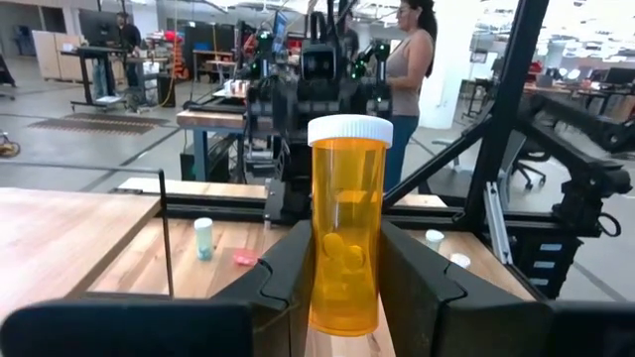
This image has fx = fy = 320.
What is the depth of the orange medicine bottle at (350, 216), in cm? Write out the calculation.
Real size: about 6.4 cm
Edge pixels: (350, 115), (350, 335)
Size in pixels = 335 - 115 = 220 px
Depth = focal length * real size / size in pixels = 320 * 6.4 / 220 = 9.3 cm
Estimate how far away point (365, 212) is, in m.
0.095
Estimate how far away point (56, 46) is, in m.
4.564
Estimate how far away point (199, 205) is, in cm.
63.3
